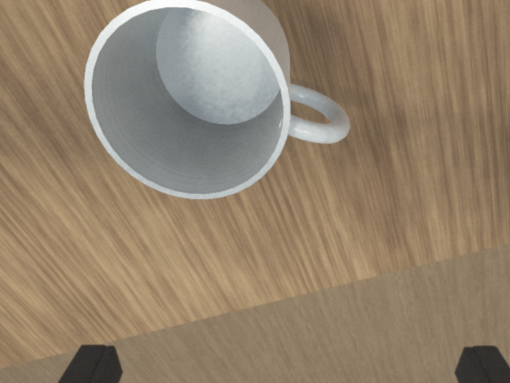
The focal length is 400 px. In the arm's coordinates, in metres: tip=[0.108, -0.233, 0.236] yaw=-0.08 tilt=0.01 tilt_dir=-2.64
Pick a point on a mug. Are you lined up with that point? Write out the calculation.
Mug: at (199, 94)
Going straight down, the gripper lands at: (289, 107)
Offset right in the image ~ -0.061 m
Offset up in the image ~ 0.009 m
Image right, in the arm's axes = (cos(yaw), sin(yaw)) = (cos(-0.08), sin(-0.08)) = (0.997, -0.080)
Image up, in the arm's axes = (-sin(yaw), cos(yaw)) = (0.080, 0.997)
Move = offset right * image right + offset up * image up = -0.061 * (0.997, -0.080) + 0.009 * (0.080, 0.997) = (-0.060, 0.014) m
Target = tip + move = (0.108, -0.233) + (-0.060, 0.014) = (0.048, -0.219) m
Length of the move = sqrt((-0.060)**2 + 0.014**2) = 0.062 m
Lined up (within 0.02 m)? 0.062 >= 0.02, so no
